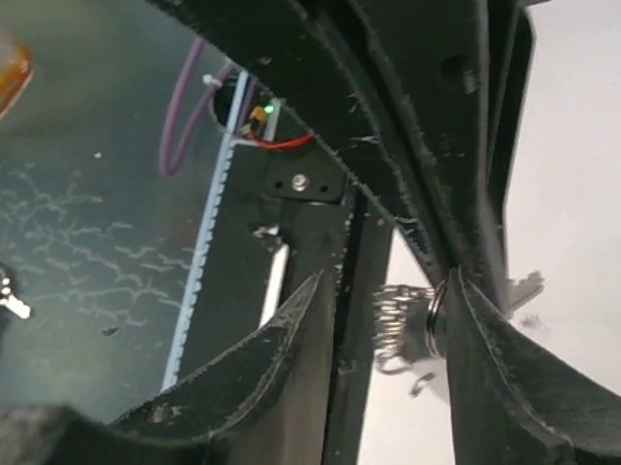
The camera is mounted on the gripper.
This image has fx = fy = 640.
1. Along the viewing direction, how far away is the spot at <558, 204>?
From where the picture was taken, the spot at <558, 204> is about 48.4 centimeters away.
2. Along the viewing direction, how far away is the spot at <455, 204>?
From where the picture was taken, the spot at <455, 204> is about 13.4 centimeters away.
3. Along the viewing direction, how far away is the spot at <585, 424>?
From where the picture was taken, the spot at <585, 424> is about 6.5 centimeters away.
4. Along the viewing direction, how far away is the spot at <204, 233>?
From where the picture was taken, the spot at <204, 233> is about 55.1 centimeters away.
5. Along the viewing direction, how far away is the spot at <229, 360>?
From where the picture was taken, the spot at <229, 360> is about 9.7 centimeters away.
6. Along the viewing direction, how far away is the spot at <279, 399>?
From where the picture was taken, the spot at <279, 399> is about 8.0 centimeters away.
